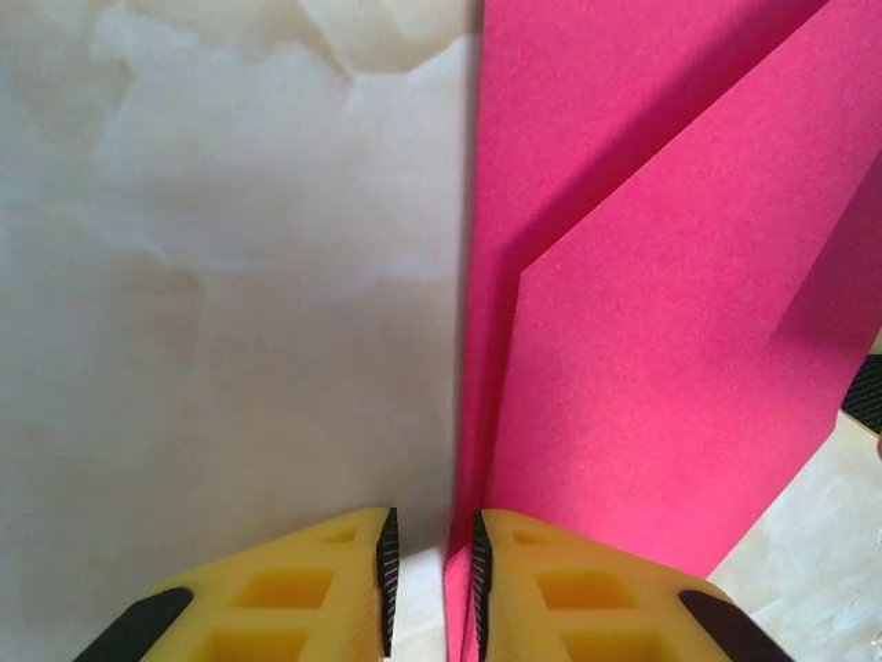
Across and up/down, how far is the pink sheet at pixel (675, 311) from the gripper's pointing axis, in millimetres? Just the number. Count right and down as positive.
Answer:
(44, -33)
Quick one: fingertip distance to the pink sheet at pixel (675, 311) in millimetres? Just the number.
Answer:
59
